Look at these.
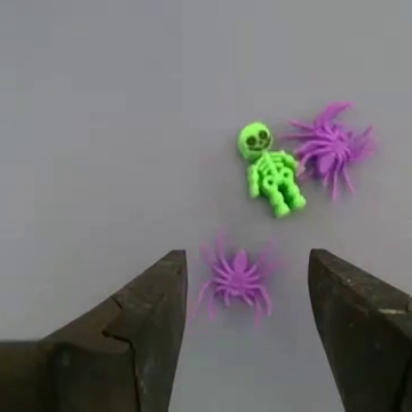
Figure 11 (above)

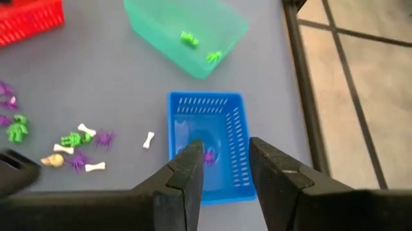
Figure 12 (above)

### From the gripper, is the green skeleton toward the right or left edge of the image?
left

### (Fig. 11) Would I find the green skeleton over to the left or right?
right

